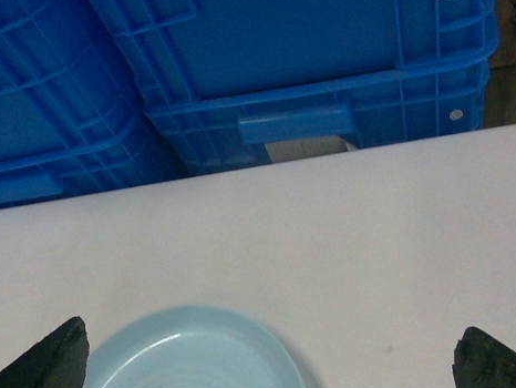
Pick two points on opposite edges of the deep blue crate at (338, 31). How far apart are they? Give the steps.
Real size ≈ 30.6 cm
Endpoints: (111, 31), (492, 31)
Size in pixels = 492 − 111 = 381 px
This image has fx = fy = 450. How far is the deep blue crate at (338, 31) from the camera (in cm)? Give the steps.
Distance = focal length × real size / size in pixels = 450 × 30.6 / 381 = 36.1 cm
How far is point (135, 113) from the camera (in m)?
0.451
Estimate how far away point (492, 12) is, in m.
0.325
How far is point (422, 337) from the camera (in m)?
0.266
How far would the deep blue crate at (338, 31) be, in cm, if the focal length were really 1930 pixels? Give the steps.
Distance = focal length × real size / size in pixels = 1930 × 30.6 / 381 = 155.0 cm
